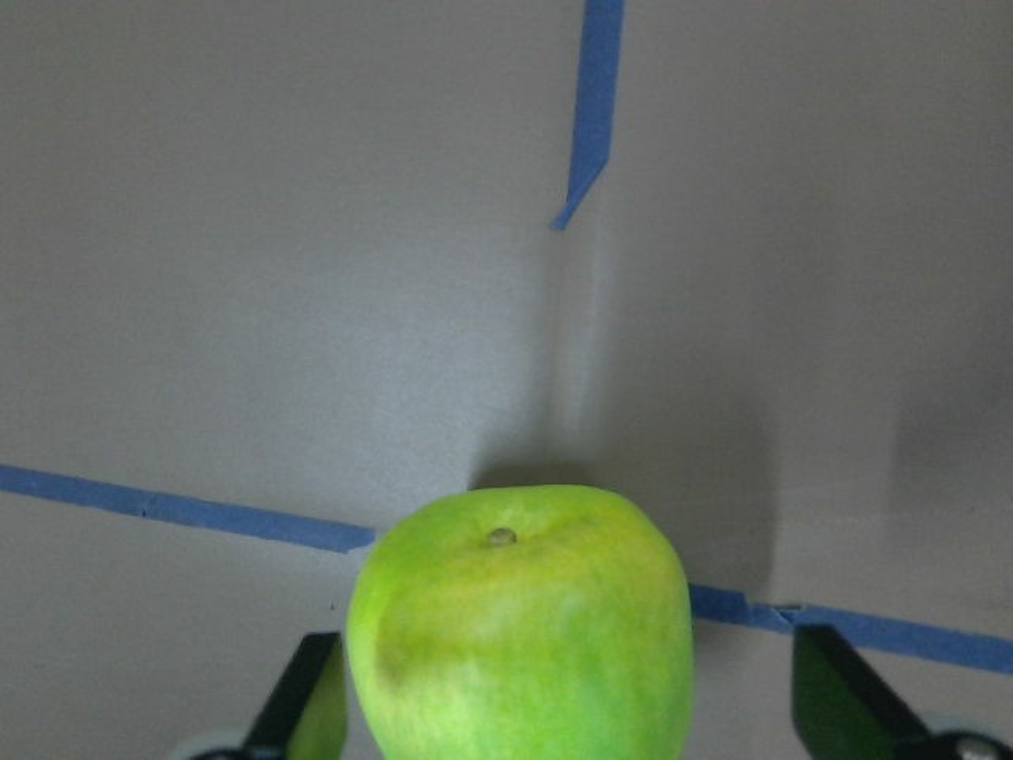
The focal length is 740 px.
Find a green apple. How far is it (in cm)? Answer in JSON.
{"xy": [518, 629], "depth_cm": 14.7}
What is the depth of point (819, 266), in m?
0.182
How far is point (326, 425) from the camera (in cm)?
22.5
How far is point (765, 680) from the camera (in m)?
0.205
